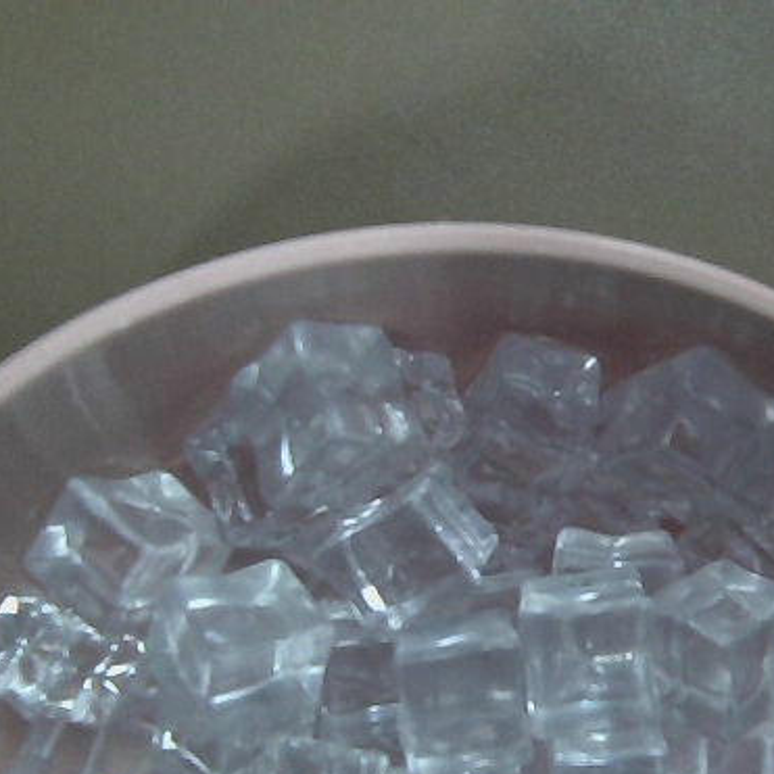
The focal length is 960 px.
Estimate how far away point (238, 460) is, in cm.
16.5
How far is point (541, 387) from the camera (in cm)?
17.0
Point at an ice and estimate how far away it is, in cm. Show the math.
Position in the image: (109, 547)
Endpoints: (46, 596), (187, 493)
Span in the image = sqrt((187 - 46)^2 + (596 - 493)^2) = 175 px
Actual span ≈ 2.9 cm
Distance from the camera = focal length * actual span / span in the image = 960 * 2.9 / 175 = 15.9 cm
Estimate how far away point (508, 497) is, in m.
0.175
